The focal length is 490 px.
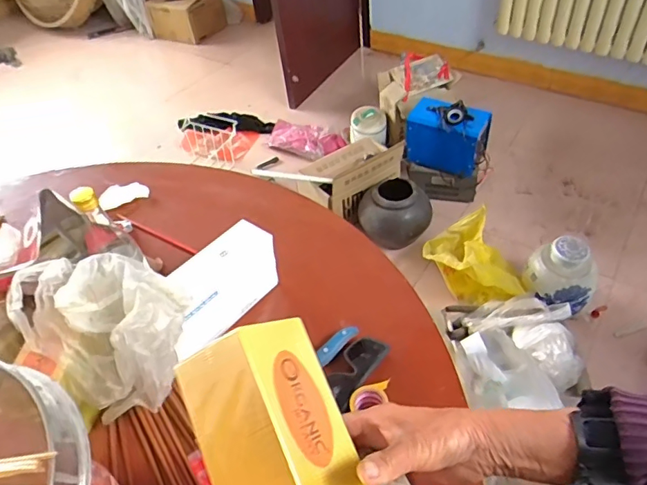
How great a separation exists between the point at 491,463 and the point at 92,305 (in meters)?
0.513

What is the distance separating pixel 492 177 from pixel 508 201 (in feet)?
0.449

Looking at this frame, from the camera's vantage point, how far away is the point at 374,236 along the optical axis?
180.6cm

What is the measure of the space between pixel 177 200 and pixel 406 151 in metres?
1.136

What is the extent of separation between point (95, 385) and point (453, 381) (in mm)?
480

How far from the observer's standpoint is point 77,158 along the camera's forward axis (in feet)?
8.683

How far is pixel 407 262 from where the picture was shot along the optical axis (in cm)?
188.8

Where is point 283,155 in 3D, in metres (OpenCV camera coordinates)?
(-0.182, -0.399, 2.276)

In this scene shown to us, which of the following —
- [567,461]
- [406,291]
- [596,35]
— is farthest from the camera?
[596,35]

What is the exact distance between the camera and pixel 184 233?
0.974 m

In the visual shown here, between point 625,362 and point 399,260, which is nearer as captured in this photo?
point 625,362

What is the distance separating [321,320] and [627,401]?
21.07 inches

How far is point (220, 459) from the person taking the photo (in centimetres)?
33.7

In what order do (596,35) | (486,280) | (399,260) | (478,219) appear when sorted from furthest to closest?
(596,35) → (399,260) → (478,219) → (486,280)

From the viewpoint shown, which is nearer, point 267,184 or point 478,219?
point 267,184

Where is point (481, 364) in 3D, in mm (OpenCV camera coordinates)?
(382, 295, 1157)

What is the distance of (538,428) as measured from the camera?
1.120 ft

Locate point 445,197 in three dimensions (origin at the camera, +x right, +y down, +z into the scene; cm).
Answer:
(51.1, -18.6, 201.3)

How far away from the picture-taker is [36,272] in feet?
2.174

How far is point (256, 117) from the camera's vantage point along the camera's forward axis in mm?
2509

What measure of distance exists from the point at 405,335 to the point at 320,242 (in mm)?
242

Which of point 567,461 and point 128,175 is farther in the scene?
point 128,175

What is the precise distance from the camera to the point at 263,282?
0.827 meters
